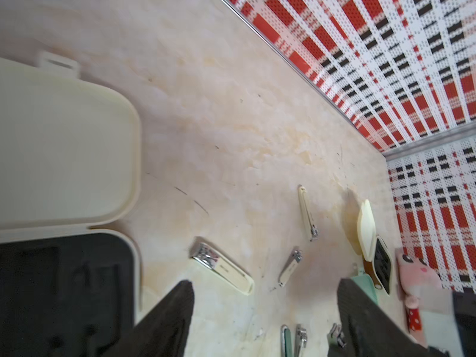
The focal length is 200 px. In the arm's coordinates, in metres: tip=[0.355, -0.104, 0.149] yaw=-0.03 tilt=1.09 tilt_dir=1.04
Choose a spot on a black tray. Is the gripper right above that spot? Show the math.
Black tray: pixel (54, 294)
Where the gripper would land: (166, 281)
Offset right in the picture ≈ -0.073 m
Offset up in the picture ≈ -0.004 m
Picture right, in the arm's axes = (cos(yaw), sin(yaw)) = (cos(-0.03), sin(-0.03)) = (1.000, -0.030)
Picture up, in the arm's axes = (-sin(yaw), cos(yaw)) = (0.030, 1.000)
Move = offset right × picture right + offset up × picture up = -0.073 × (1.000, -0.030) + (-0.004) × (0.030, 1.000) = (-0.073, -0.002) m
Target = tip + move = (0.355, -0.104) + (-0.073, -0.002) = (0.282, -0.106) m
Length of the move = √((-0.073)² + (-0.002)²) = 0.073 m
Lined up (within 0.02 m)? 0.073 ≥ 0.02, so no
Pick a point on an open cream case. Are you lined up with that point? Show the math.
Open cream case: pixel (54, 139)
Where the gripper would land: (166, 281)
Offset right in the picture ≈ -0.102 m
Offset up in the picture ≈ 0.089 m
Picture right, in the arm's axes = (cos(yaw), sin(yaw)) = (cos(-0.03), sin(-0.03)) = (1.000, -0.030)
Picture up, in the arm's axes = (-sin(yaw), cos(yaw)) = (0.030, 1.000)
Move = offset right × picture right + offset up × picture up = -0.102 × (1.000, -0.030) + 0.089 × (0.030, 1.000) = (-0.099, 0.092) m
Target = tip + move = (0.355, -0.104) + (-0.099, 0.092) = (0.256, -0.012) m
Length of the move = √((-0.099)² + 0.092²) = 0.135 m
Lined up (within 0.02 m)? 0.135 ≥ 0.02, so no
